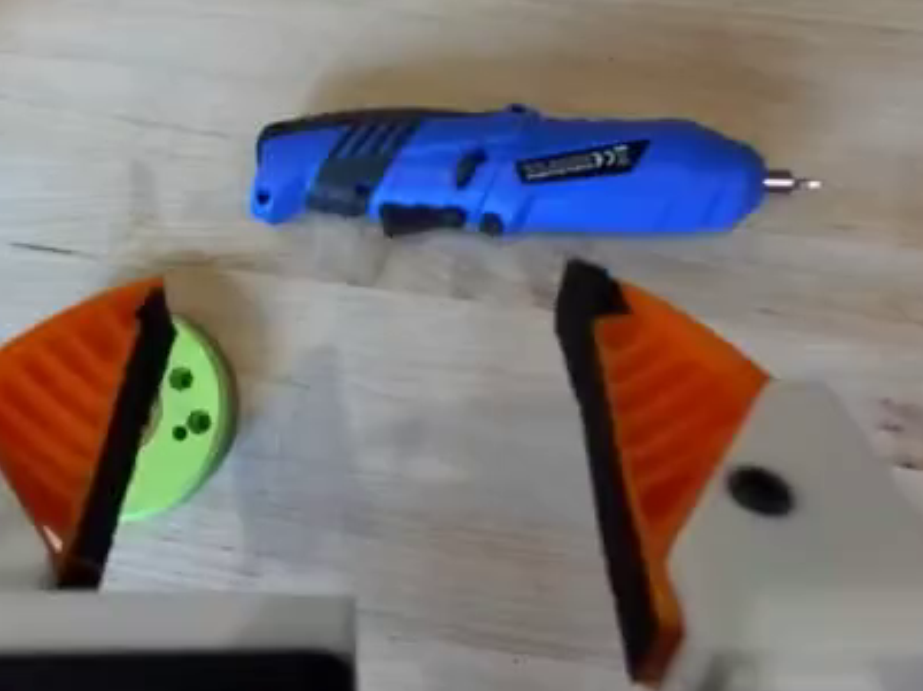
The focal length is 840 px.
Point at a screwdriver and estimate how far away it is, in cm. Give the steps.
Position in the image: (513, 175)
Edge pixels: (255, 172), (767, 168)
Span in pixels = sqrt((767 - 255)^2 + (172 - 168)^2) = 512 px
Actual span ≈ 20.0 cm
Distance from the camera = focal length * actual span / span in pixels = 840 * 20.0 / 512 = 32.8 cm
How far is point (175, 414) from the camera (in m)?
0.337
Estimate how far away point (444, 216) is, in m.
0.340
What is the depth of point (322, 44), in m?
0.390
